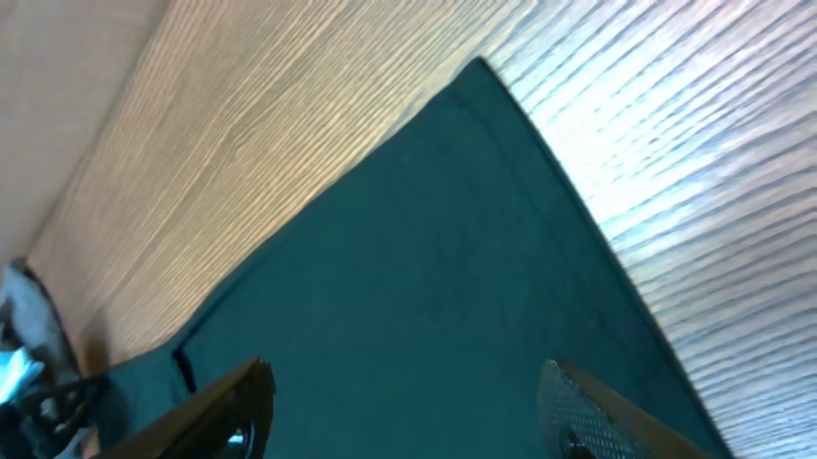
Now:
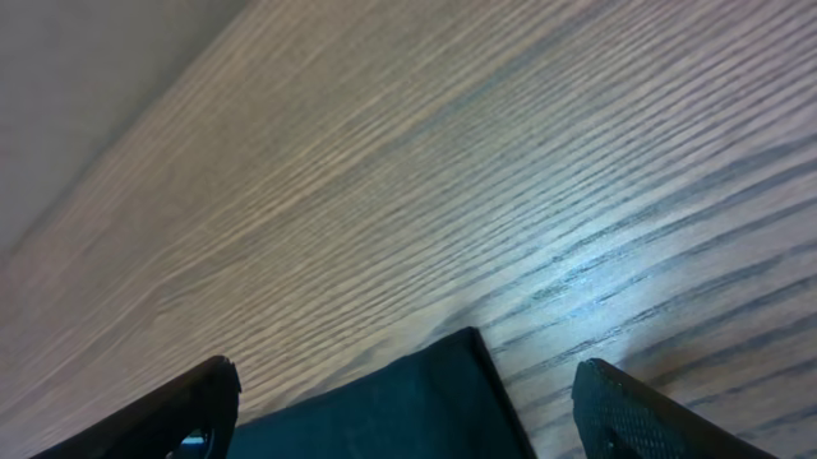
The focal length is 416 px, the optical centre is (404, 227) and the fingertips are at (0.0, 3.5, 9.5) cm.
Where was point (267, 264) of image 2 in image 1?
[319, 75]
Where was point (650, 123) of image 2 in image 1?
out of view
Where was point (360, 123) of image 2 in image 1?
out of view
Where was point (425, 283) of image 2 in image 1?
[443, 42]
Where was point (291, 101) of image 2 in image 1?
out of view
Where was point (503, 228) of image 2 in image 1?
out of view
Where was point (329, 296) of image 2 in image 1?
[374, 79]
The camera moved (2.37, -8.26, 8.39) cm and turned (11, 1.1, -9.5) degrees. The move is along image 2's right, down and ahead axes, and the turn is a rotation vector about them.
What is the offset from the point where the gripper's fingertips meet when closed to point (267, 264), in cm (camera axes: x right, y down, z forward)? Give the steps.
In image 1: (319, 75)
Lens distortion: small
Corrected for the turn = (319, 75) rotated by (-11, -1.1, 9.5) degrees = (334, 148)
Shift in y = 148 - 264 = -116 px
Pixels from centre = 148 - 227 = -79 px
Depth = (focal length * move down - pixels from centre * move ahead) / shift = (416 * (-8.26) - (-79) * 8.39) / (-116) = (-3436.16 - (-662.81)) / (-116) = -2773.35 / (-116) = 23.9 cm
Right of the camera = (x - centre x) * depth / focal length = (267 - 404) * 23.9 / 416 = -7.9 cm
Down from the camera = (y - centre y) * depth / focal length = (264 - 227) * 23.9 / 416 = 2.1 cm
From the fingertips = (right, down, depth) - fingertips = (-7.9, 2.1, 23.9) - (0.0, 3.5, 9.5) = (-7.9, -1.4, 14.4) cm
If I closed now, would that point be between the fingertips? no
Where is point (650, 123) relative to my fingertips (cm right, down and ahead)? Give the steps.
In image 1: out of view, so can't triangulate
Estimated depth: about 15.1 cm
Right of the camera = (x - centre x) * depth / focal length = (650 - 404) * 15.1 / 416 = 8.9 cm
Down from the camera = (y - centre y) * depth / focal length = (123 - 227) * 15.1 / 416 = -3.8 cm
From the fingertips = (right, down, depth) - fingertips = (8.9, -3.8, 15.1) - (0.0, 3.5, 9.5) = (8.9, -7.3, 5.6) cm
If I closed now, would that point be between the fingertips? no
